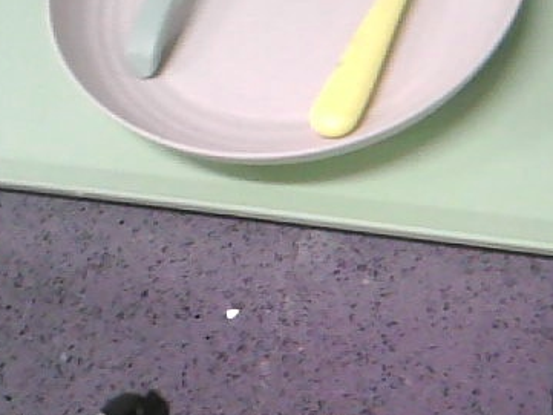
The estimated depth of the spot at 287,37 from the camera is 36.5cm.
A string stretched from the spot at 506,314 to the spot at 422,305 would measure 3.2cm.
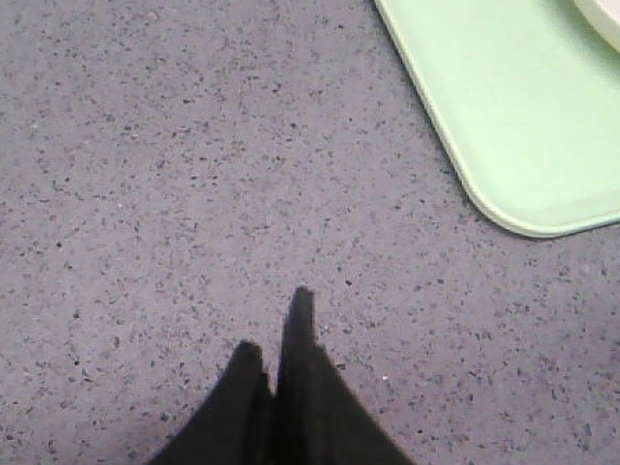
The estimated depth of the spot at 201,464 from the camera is 7.9cm.
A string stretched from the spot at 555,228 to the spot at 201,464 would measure 26.5cm.
